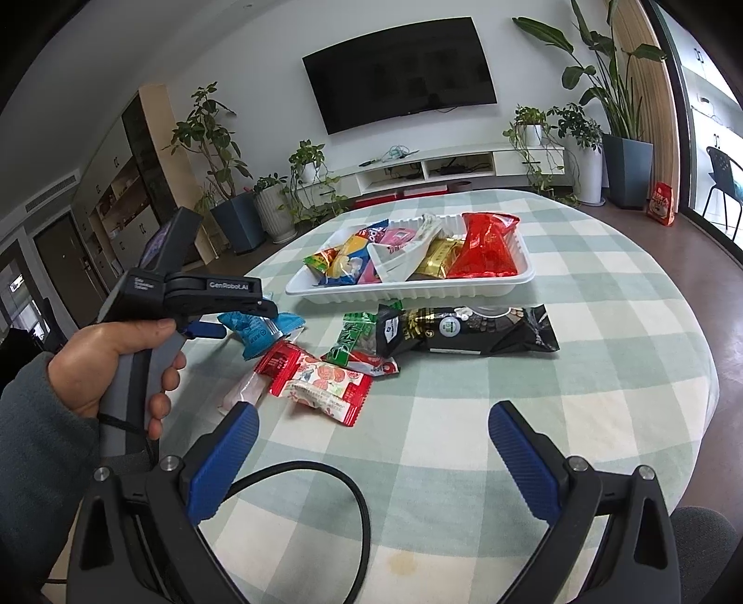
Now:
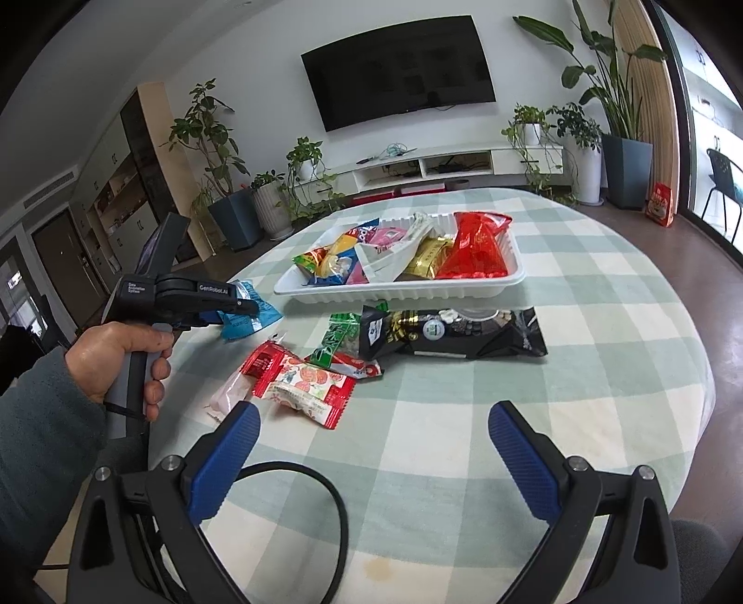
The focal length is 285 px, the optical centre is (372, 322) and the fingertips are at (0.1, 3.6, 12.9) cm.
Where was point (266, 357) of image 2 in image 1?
[281, 356]
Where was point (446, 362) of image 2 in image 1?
[461, 359]
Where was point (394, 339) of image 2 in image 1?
[411, 336]
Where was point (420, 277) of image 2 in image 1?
[432, 276]
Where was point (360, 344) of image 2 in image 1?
[377, 342]
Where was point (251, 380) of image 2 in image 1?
[266, 379]
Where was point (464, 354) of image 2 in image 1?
[478, 350]
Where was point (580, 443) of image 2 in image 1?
[593, 433]
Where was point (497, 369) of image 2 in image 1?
[510, 365]
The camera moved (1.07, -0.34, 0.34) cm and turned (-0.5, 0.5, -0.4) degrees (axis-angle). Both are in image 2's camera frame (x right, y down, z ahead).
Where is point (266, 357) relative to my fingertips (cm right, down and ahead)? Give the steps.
In image 1: (281, 356)
Lens distortion: too large to triangulate
Estimated depth ≈ 23.4 cm
Right of the camera ≈ -9.2 cm
Down from the camera ≈ 3.1 cm
Offset = (right, down, depth) − fingertips = (-9.2, 3.1, 23.4) − (0.1, 3.6, 12.9) = (-9.3, -0.5, 10.5) cm
Between the fingers? no
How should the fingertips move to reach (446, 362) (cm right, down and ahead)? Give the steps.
In image 1: (461, 359)
Lens distortion: too large to triangulate
Estimated depth ≈ 20.8 cm
Right of the camera ≈ 5.6 cm
Down from the camera ≈ 3.1 cm
Offset = (right, down, depth) − fingertips = (5.6, 3.1, 20.8) − (0.1, 3.6, 12.9) = (5.5, -0.5, 7.9) cm
Between the fingers? no
